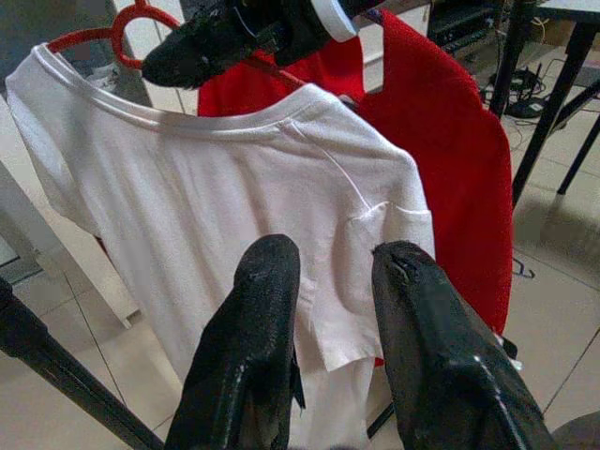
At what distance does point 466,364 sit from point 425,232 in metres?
0.197

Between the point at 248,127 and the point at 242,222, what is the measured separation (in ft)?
0.261

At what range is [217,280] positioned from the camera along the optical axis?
0.346 meters

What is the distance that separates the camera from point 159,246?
34.8 cm

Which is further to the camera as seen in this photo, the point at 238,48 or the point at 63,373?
the point at 63,373

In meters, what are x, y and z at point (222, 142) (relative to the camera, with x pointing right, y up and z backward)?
(-0.054, 0.059, -0.264)

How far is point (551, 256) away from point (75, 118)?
129.8 centimetres

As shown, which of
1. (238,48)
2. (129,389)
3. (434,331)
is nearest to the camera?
(434,331)

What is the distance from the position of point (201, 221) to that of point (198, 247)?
0.106ft

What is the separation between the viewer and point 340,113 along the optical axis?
223 mm

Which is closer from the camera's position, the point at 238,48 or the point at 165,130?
the point at 238,48

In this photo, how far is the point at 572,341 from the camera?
903mm

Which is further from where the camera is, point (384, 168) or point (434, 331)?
point (384, 168)

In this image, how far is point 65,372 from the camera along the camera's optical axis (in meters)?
0.317

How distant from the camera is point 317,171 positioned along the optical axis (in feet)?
0.825

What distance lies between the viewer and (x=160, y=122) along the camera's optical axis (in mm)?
275

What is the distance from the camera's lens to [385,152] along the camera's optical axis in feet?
0.753

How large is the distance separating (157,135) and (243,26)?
133 millimetres

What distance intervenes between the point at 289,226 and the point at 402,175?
9.3 centimetres

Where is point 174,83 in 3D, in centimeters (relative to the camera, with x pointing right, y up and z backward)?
(-7.5, 8.6, -22.5)

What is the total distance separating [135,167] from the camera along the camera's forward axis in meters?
0.310

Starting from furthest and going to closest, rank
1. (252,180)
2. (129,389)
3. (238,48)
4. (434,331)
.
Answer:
1. (129,389)
2. (252,180)
3. (238,48)
4. (434,331)

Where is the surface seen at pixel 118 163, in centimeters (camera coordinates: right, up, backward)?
(-15.1, 5.4, -31.4)
